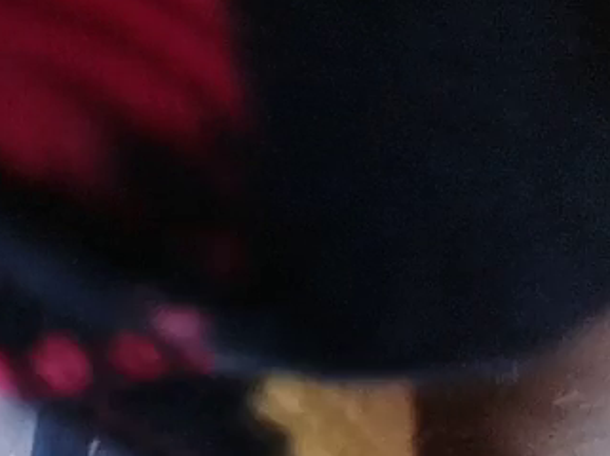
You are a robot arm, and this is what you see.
- Find the real distance, not the image one, between the surface at (521, 228) and the surface at (415, 447).
- 3.3 centimeters.
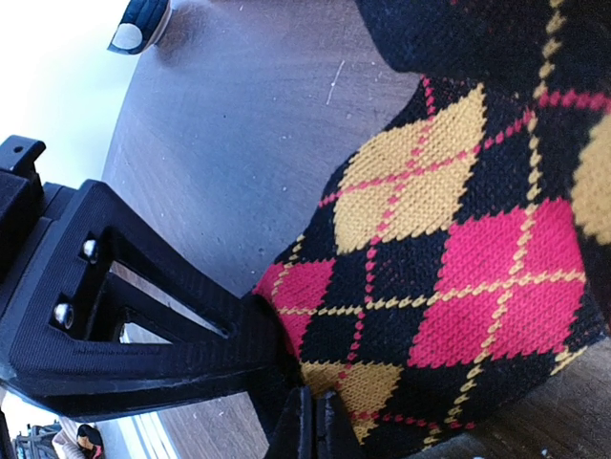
- Find the real distance, not the image one, between the surface at (139, 201) and the surface at (153, 121).
- 7.8 centimeters.
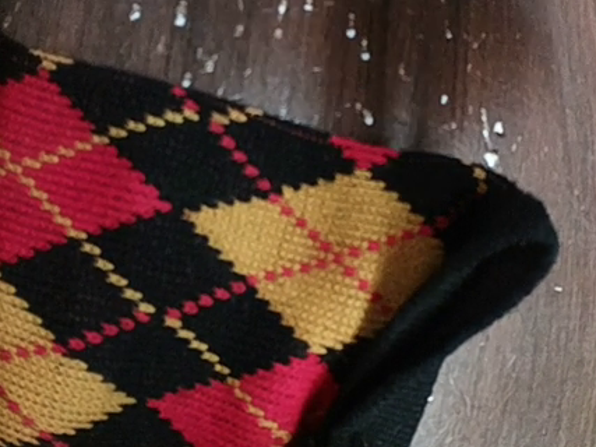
- Find the real distance, not the image one, between the surface at (98, 74) and the surface at (503, 211).
- 8.2 centimeters.
